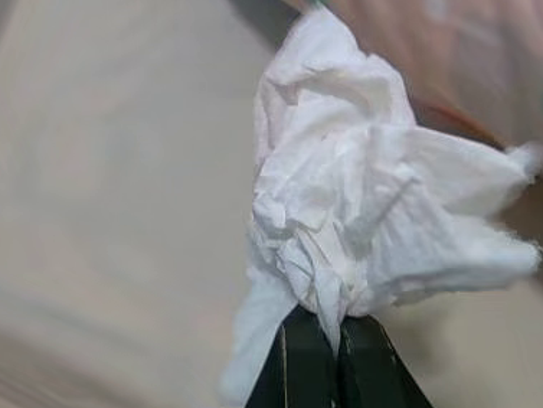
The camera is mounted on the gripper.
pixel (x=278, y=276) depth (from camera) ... 4.4 inches
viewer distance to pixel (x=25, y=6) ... 16.3 inches
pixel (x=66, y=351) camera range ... 10.1 inches
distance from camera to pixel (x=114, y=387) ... 9.5 inches
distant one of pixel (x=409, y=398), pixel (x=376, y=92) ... Pixel (x=376, y=92)
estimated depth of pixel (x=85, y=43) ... 14.2 inches
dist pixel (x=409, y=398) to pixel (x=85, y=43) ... 13.1 inches
